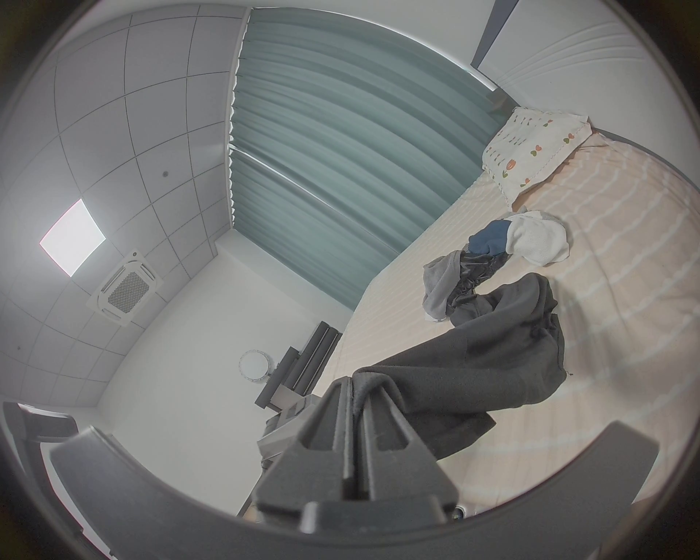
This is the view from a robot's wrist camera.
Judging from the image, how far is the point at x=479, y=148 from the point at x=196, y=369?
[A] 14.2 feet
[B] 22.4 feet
[A] 14.2 feet
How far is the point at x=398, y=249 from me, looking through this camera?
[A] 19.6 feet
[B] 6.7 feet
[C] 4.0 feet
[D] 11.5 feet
[B] 6.7 feet
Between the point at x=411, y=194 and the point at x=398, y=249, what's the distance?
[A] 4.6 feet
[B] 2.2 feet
[B] 2.2 feet
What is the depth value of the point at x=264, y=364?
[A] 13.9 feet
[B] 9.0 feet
[B] 9.0 feet
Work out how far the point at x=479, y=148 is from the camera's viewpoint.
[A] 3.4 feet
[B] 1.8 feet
[A] 3.4 feet
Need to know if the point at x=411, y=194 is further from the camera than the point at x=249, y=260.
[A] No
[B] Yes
[A] No
